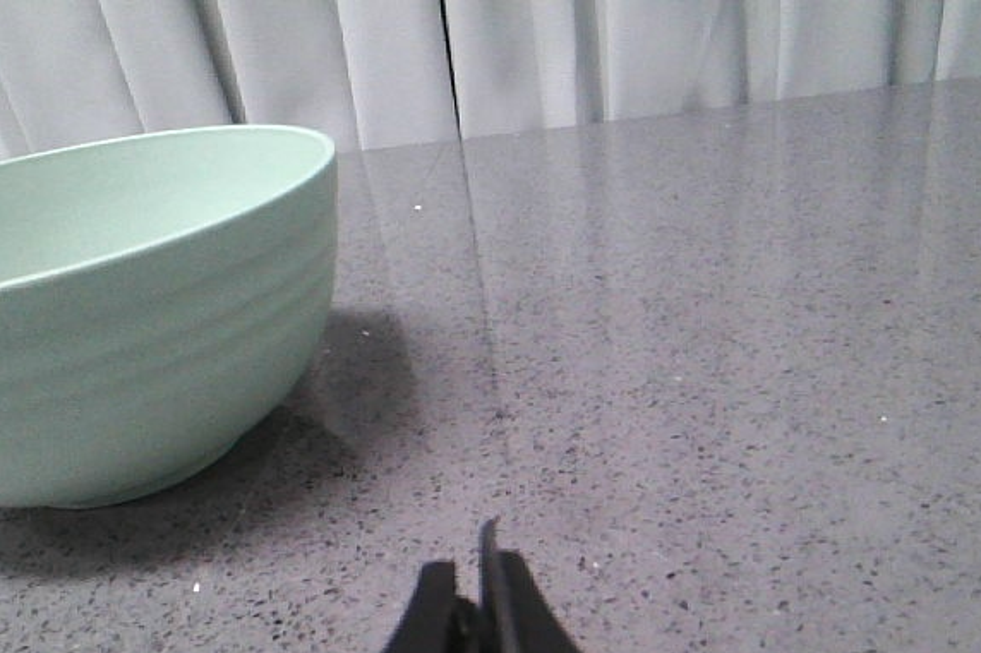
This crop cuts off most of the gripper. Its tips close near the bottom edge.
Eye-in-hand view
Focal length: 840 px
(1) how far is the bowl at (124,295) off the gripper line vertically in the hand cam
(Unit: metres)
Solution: Up 0.019 metres
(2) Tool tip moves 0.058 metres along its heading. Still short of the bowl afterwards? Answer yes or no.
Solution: Yes
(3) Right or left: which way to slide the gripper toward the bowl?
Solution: Left
